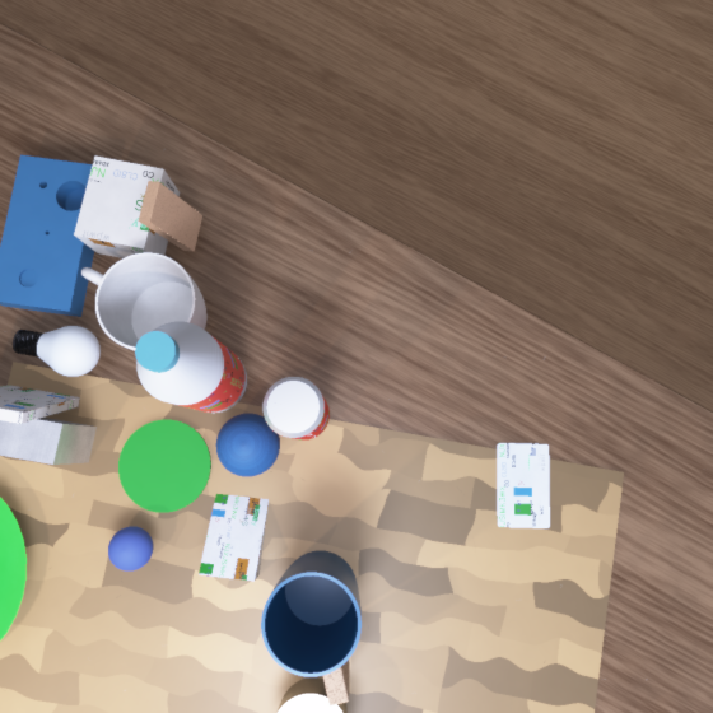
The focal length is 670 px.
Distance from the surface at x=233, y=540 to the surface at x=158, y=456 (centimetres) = 11.8
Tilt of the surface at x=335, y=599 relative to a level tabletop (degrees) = 0
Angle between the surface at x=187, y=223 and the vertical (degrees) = 17
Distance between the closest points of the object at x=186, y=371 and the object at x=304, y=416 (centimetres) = 4.2
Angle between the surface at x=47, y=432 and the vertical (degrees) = 90
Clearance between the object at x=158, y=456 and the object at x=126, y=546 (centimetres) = 2.0
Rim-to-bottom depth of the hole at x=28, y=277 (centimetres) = 0.3
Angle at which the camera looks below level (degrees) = 82
